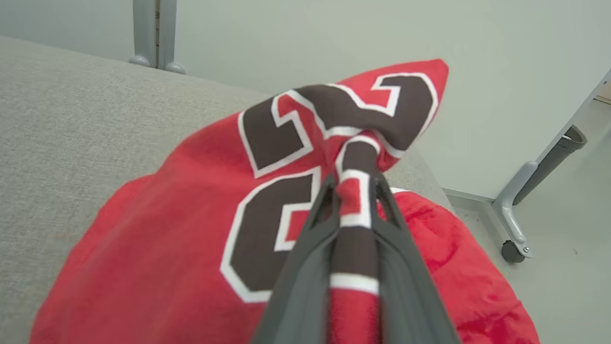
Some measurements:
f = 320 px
Compute the depth of the point at x=84, y=103 in camera coordinates.
Answer:
327 millimetres
Compute the depth of the point at x=391, y=277 in camera coordinates.
Answer:
65 millimetres
Compute the depth of the point at x=396, y=14 in camera coordinates.
Answer:
642 millimetres
Compute the depth of the point at x=97, y=47 in camera coordinates.
Answer:
682 millimetres
Compute the depth of the point at x=37, y=160 in camera coordinates.
Answer:
261 millimetres
